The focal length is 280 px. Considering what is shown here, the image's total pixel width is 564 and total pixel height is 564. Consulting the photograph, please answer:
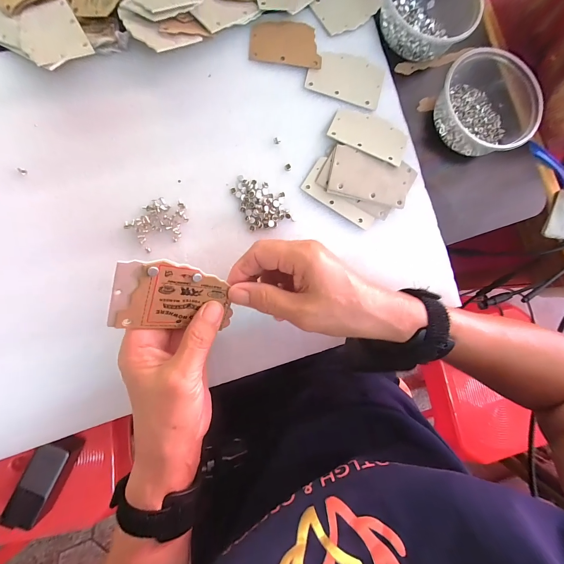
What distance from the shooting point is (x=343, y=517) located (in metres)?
0.188

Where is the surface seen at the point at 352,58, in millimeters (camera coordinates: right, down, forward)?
(80, -254, 313)

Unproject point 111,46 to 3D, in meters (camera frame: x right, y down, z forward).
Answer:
(-0.175, -0.241, 0.282)

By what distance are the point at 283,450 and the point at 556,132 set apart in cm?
53.1

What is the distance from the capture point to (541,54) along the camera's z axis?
0.382 m

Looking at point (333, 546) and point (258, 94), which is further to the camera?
point (258, 94)

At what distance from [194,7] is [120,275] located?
0.293 m

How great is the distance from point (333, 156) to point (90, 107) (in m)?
0.250

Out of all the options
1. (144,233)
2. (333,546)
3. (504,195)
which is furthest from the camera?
(504,195)

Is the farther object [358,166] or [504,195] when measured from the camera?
[504,195]

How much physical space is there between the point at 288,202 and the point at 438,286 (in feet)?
0.622

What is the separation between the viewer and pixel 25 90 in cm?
27.0

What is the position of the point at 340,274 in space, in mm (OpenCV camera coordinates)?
(43, -6, 204)

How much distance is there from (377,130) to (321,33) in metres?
0.129

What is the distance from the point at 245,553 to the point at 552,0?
0.681 metres

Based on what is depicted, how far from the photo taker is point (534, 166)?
1.163ft

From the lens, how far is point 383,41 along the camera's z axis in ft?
1.061

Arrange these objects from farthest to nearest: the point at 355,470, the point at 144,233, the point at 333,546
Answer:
the point at 144,233 > the point at 355,470 > the point at 333,546

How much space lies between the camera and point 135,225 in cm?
27.0

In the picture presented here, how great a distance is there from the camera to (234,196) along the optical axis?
11.24 inches

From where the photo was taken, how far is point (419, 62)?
13.00 inches

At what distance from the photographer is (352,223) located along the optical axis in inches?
11.64
